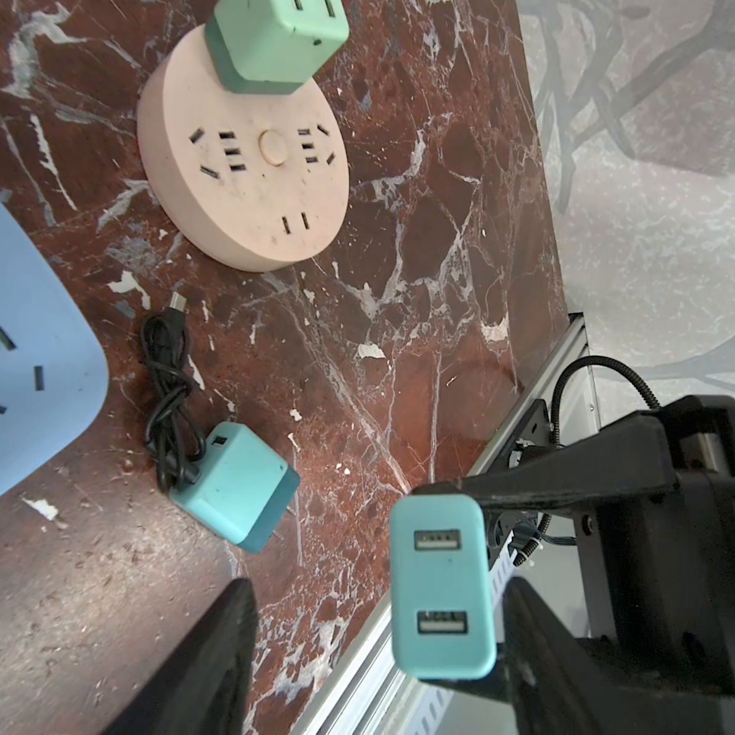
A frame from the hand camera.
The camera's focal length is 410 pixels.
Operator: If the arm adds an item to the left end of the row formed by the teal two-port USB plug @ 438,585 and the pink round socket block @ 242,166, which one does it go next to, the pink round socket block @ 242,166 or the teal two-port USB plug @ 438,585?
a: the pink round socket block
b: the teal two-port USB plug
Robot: a
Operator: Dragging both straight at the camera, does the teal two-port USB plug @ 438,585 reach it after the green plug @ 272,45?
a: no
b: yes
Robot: a
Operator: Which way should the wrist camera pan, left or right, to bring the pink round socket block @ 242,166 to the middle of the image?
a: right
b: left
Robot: b
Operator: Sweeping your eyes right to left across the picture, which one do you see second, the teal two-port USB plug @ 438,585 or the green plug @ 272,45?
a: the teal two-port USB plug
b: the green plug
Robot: b
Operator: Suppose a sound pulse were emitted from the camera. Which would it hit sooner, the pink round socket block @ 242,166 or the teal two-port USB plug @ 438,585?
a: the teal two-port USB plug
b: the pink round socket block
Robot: a
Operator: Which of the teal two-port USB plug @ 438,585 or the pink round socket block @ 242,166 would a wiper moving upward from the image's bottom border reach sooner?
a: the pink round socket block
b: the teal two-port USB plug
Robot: b
